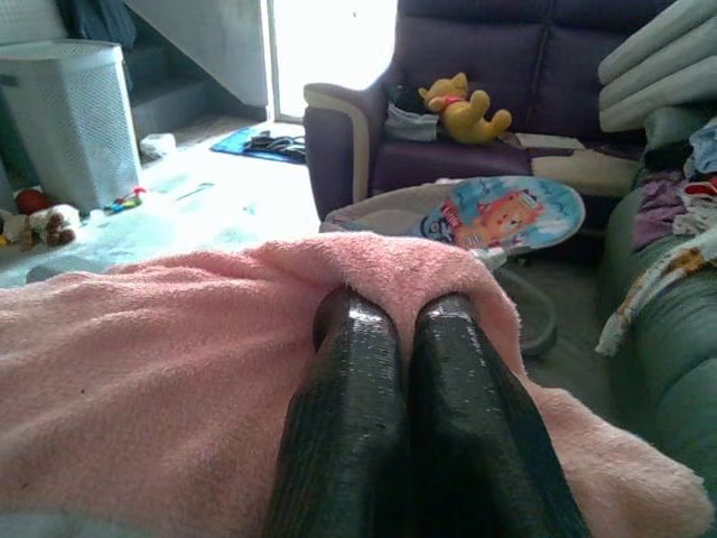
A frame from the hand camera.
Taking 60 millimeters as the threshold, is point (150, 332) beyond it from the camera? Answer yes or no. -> yes
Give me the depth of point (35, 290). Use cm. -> 13.2 centimeters
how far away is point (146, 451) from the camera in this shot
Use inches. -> 3.1 inches
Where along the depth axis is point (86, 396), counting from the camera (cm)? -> 9.0 centimeters
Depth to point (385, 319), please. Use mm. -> 76 millimeters
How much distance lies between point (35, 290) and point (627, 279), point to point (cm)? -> 98.1 centimeters
